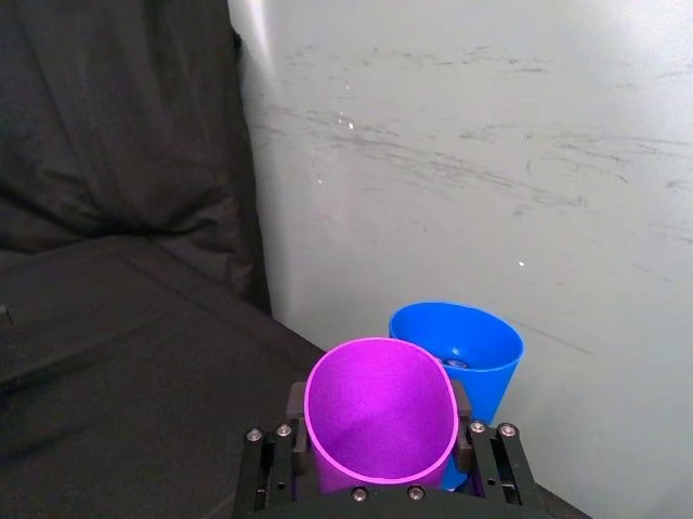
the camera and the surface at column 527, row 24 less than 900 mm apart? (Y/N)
Y

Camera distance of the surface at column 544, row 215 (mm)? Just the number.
519

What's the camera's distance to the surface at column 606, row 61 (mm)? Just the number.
421

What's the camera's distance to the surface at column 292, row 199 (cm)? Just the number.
89.4

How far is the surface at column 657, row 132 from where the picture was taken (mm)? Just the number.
411

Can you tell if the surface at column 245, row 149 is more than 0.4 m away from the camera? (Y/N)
Y

